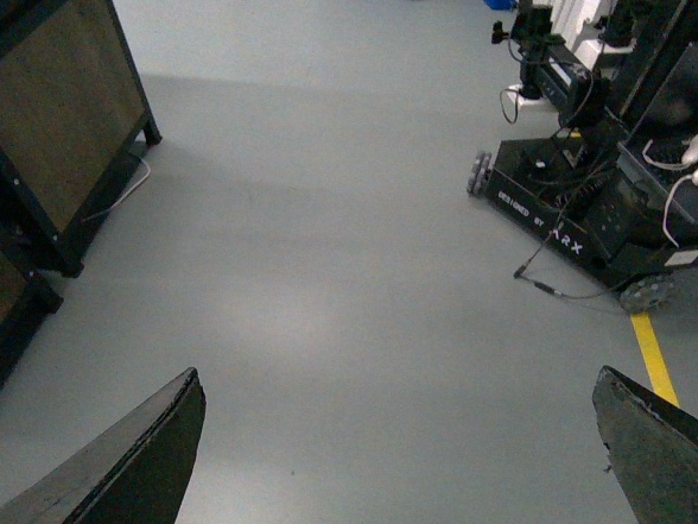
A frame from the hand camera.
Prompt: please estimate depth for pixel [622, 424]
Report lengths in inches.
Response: about 3.5 inches

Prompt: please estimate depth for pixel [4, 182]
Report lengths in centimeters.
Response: about 92.6 centimeters

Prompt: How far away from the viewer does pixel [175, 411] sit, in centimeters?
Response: about 8.5 centimeters

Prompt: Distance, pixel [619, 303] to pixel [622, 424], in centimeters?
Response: about 122.8 centimeters

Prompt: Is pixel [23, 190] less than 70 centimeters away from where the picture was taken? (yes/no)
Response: no

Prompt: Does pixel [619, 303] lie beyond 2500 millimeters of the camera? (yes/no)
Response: no

